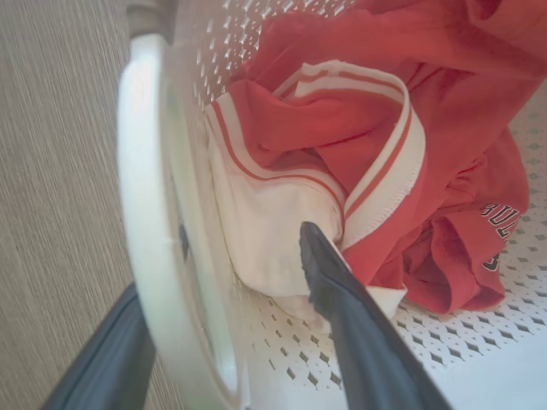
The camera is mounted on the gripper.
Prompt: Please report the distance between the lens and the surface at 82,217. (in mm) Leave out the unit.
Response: 210

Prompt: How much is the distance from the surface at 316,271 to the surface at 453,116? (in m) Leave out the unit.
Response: 0.148

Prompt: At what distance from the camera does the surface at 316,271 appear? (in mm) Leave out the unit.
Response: 85

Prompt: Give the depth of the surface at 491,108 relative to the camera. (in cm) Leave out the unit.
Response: 16.9

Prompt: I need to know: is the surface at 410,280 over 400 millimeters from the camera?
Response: No

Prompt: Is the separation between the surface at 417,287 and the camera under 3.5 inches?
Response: No

